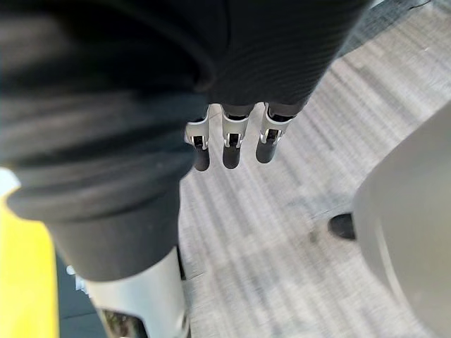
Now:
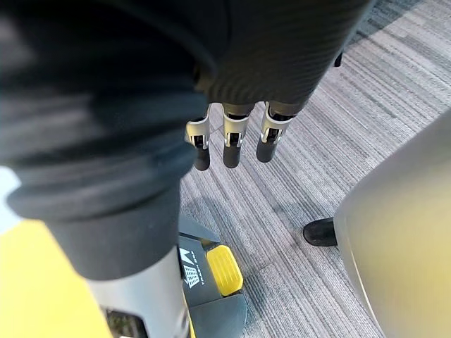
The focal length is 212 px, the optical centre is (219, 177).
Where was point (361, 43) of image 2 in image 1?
hidden
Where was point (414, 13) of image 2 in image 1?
[375, 43]
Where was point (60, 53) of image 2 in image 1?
on the gripper
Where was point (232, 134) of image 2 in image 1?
on the gripper
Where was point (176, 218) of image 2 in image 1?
on the gripper
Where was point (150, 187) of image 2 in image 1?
on the gripper
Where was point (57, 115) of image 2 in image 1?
on the gripper
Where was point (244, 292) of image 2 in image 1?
hidden
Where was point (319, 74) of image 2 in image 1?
on the gripper
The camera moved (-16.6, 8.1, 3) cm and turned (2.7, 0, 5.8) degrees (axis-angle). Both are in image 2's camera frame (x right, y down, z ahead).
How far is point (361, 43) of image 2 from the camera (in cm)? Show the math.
Same point in image 1: hidden, so can't triangulate
Depth by eye: about 66.5 cm
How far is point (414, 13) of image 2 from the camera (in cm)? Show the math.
Same point in image 1: (375, 43)
Lens distortion: too large to triangulate
Depth by eye: about 63.2 cm
